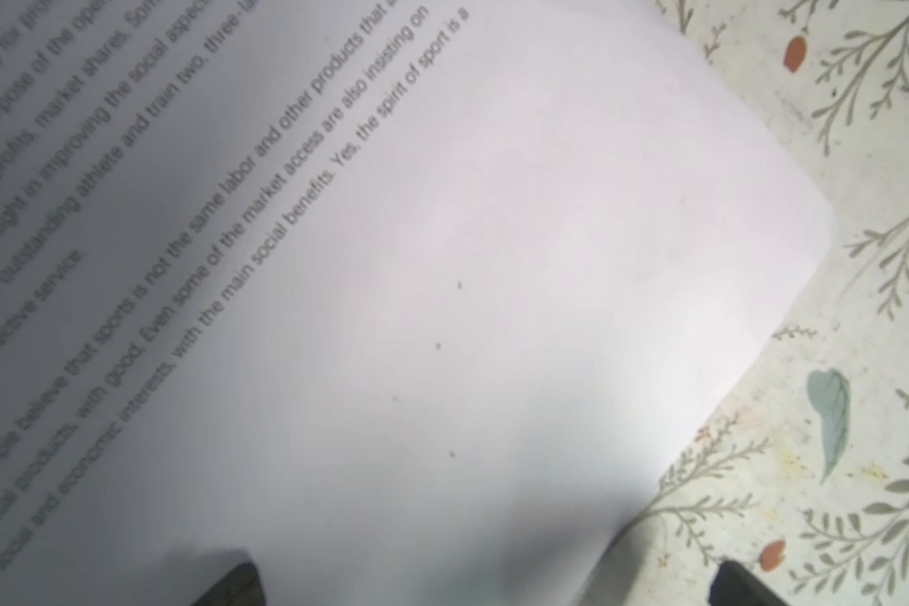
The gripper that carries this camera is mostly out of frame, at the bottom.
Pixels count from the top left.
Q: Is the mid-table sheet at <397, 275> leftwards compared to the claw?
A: yes
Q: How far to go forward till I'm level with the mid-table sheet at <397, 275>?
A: about 3.3 cm
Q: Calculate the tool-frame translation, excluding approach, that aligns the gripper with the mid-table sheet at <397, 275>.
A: left: 1.8 cm, up: 5.3 cm
